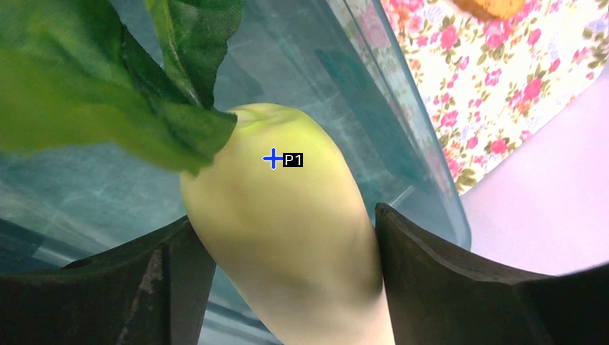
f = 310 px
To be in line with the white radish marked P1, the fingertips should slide 6 mm left.
